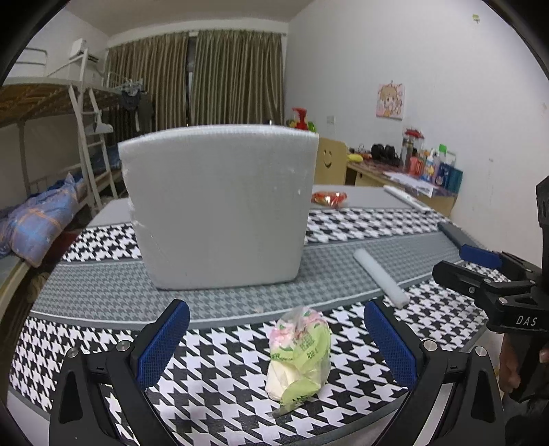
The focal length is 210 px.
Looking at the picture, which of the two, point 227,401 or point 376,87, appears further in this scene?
point 376,87

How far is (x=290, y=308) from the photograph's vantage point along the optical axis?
0.683ft

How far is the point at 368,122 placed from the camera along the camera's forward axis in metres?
1.519

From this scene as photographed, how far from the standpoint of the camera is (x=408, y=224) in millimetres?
412

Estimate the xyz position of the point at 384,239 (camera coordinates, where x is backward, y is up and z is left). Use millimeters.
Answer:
(-342, -2, -194)

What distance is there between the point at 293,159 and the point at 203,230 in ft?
0.327

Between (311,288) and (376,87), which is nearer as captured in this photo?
(311,288)

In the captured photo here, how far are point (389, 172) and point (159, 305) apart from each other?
1.124 m

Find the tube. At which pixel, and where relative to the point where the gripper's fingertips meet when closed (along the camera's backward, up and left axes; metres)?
(379,278), offset (-0.111, -0.015, -0.131)

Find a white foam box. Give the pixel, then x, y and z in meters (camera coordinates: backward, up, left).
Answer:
[220, 209], at (-0.175, 0.025, 0.048)

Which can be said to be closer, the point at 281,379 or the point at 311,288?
the point at 281,379

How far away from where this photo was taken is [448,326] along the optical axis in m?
0.176

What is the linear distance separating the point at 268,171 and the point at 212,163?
0.046 m

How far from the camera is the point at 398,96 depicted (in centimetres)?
111.9

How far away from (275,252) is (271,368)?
112mm

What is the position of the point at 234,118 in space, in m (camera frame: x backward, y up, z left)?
(-3.228, 2.118, 0.726)

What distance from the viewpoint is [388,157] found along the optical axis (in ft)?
4.070

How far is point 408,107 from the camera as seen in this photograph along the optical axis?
107.5cm

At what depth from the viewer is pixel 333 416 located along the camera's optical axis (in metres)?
0.112
